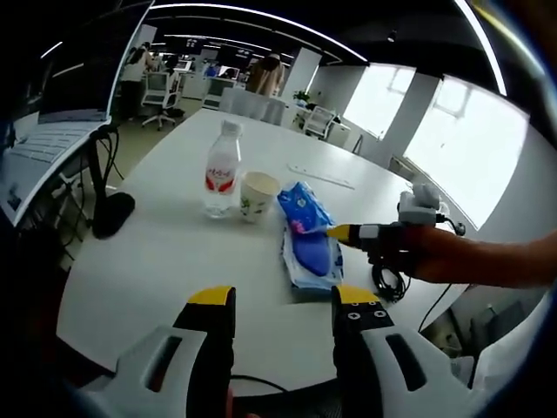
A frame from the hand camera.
(1) the depth at the spot at pixel (248, 200)?
[a] 0.464 m [b] 0.315 m
Solution: b
(2) Which of the white table at (157, 262) and the paper cup at (258, 197) is at the front, depth-wise?
[a] the paper cup [b] the white table
Solution: b
(3) Less than 0.1 m from the camera: is that where the spot at pixel (306, 328) is?
[a] No [b] Yes
Solution: a
(4) Camera-wise, the blue tissue pack at (300, 209) or the blue insole at (315, 254), which is closer?
[a] the blue insole [b] the blue tissue pack
Solution: a
(5) Checking: how far is the blue insole at (315, 254) from the spot at pixel (171, 165)?
[a] 0.396 m [b] 0.793 m [c] 3.181 m [d] 1.588 m
Solution: a
(6) Length of the straight line joining the white table at (157, 262) and the thin white strip at (322, 174)?
[a] 1.075 m [b] 0.606 m
Solution: b
